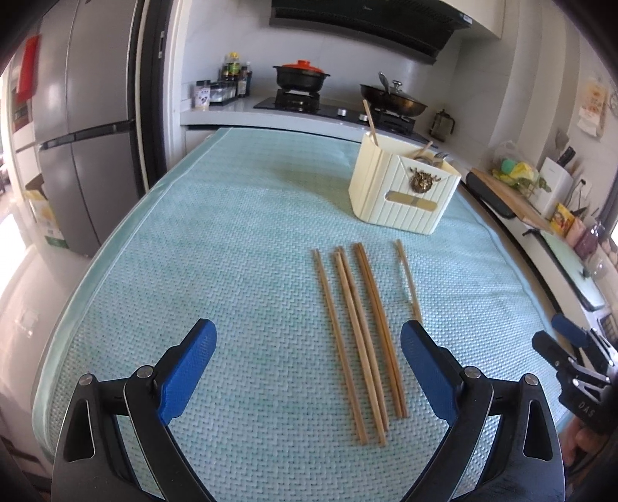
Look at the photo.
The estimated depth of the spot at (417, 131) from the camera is 111.5 centimetres.
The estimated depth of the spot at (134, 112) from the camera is 55.6 centimetres.
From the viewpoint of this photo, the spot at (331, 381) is 18.7 centimetres away.
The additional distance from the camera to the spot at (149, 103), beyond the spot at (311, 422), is 37.9 centimetres.
